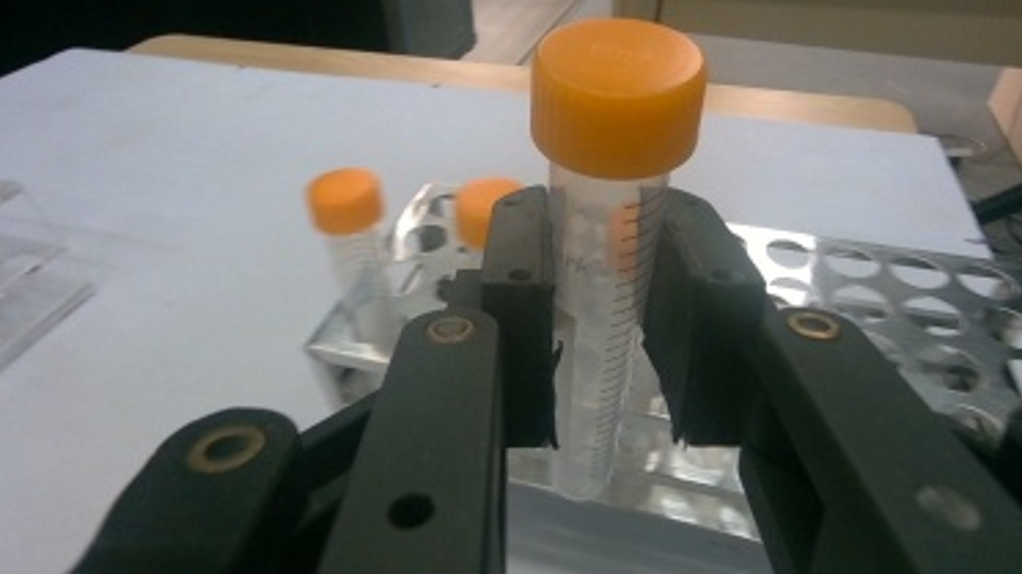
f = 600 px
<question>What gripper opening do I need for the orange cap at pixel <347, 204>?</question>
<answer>roughly 2.0 cm</answer>
